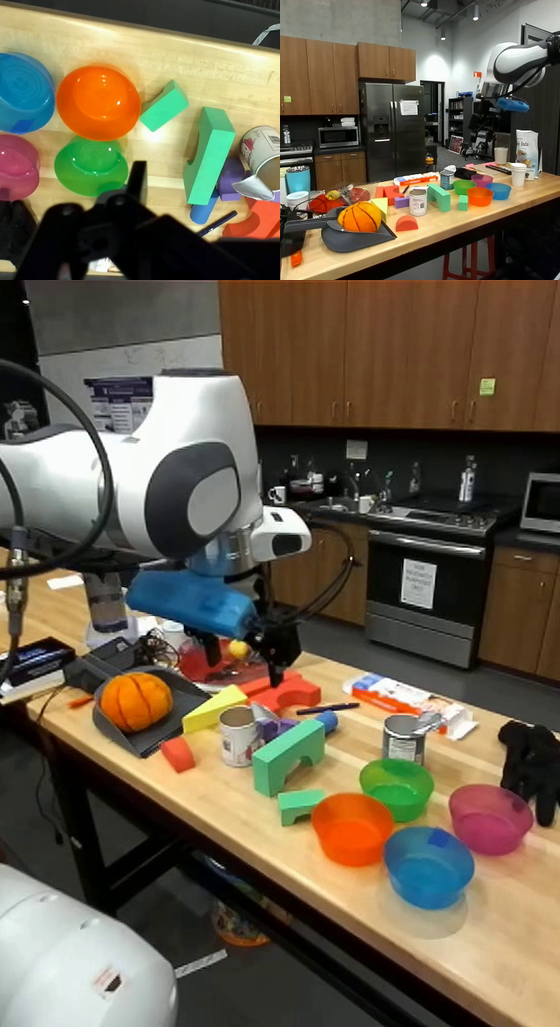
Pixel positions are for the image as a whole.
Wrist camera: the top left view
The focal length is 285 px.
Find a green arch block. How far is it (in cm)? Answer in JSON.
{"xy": [211, 156], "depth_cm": 42.5}
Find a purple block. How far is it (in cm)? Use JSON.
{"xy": [231, 181], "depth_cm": 48.2}
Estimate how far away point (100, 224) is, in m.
0.109
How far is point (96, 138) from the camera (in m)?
0.432
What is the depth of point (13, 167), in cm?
46.0
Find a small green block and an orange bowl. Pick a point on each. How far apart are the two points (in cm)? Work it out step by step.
Small green block: pixel (165, 109), depth ≈ 41.8 cm
Orange bowl: pixel (98, 102), depth ≈ 42.9 cm
Gap across the image ≈ 10.0 cm
Depth gap = 42.9 - 41.8 = 1.1 cm
Straight-line distance = √(gap across the image² + depth gap²) = √(10.0² + 1.1²) = 10.1 cm
